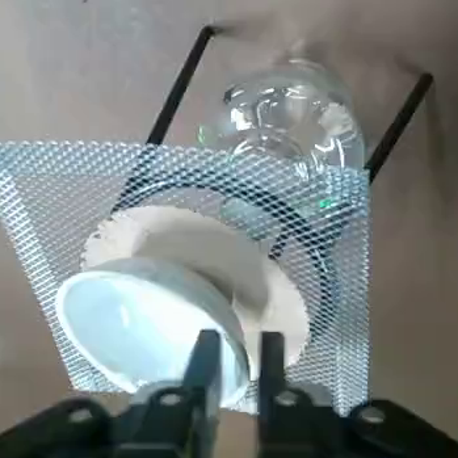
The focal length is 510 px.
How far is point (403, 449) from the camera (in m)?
0.091
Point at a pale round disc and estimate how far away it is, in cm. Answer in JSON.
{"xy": [169, 234], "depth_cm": 16.1}
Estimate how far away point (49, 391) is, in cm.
53.9
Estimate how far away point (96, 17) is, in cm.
27.1
